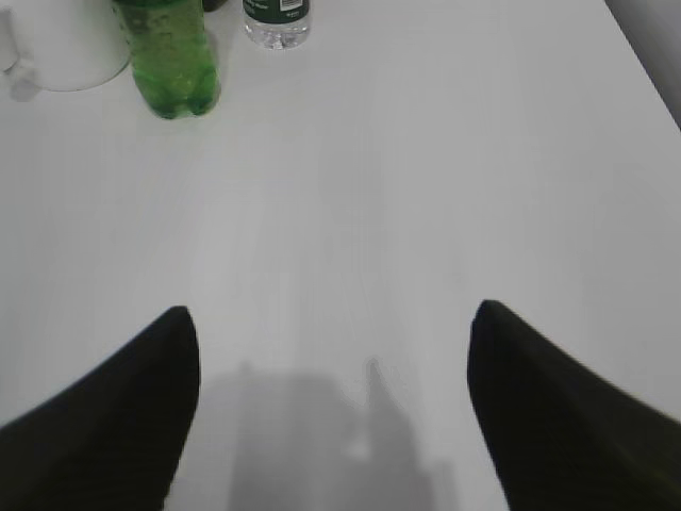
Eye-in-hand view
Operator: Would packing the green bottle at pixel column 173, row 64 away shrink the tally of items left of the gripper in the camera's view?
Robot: yes
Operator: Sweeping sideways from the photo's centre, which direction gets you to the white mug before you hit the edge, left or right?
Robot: left
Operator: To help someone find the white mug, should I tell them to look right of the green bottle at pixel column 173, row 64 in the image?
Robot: no
